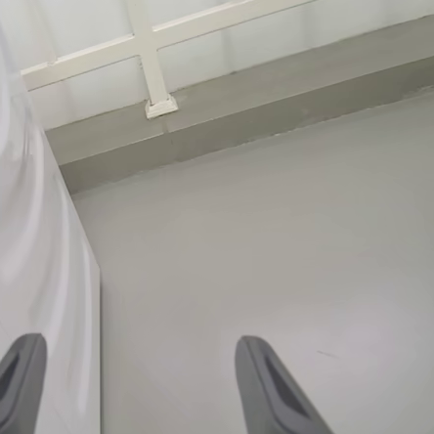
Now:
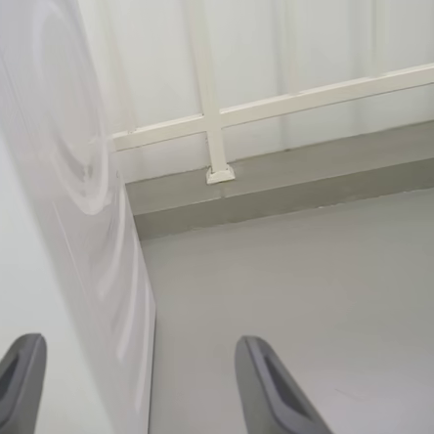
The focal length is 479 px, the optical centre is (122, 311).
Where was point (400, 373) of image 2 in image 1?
[391, 325]
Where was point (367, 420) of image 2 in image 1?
[360, 388]
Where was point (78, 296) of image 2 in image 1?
out of view
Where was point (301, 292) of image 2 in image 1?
[265, 236]
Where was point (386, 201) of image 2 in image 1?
[348, 121]
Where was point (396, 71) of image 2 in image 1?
out of view
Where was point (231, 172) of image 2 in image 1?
[173, 102]
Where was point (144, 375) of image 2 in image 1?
[89, 361]
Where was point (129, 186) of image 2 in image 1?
[54, 130]
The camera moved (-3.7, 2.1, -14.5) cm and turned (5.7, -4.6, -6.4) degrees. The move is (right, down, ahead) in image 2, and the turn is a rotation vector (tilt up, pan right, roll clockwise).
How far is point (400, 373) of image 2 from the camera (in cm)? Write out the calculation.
In image 1: (391, 325)
Lens distortion: small
Without the rotation = (391, 325) rotated by (-5.7, 4.6, 6.4) degrees = (441, 409)
Disparity in x = 441 - 400 = 41 px
Pixels from centre = 441 - 122 = 319 px
Depth = (focal length * move right - pixels from centre * move ahead) / disparity = (479 * (-3.7) - 319 * (-14.5)) / 41 = (-1772.3 - (-4625.5)) / 41 = 2853.2 / 41 = 69.6 cm
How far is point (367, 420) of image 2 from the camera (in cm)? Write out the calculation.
In image 1: (360, 388)
Lens distortion: small
Without the rotation = (360, 388) rotated by (-5.7, 4.6, 6.4) degrees = (403, 473)
Disparity in y = 473 - 420 = 53 px
Pixels from centre = 473 - 311 = 162 px
Depth = (focal length * move down - pixels from centre * move ahead) / disparity = (479 * 2.1 - 162 * (-14.5)) / 53 = (1005.9 - (-2349)) / 53 = 3354.9 / 53 = 63.3 cm
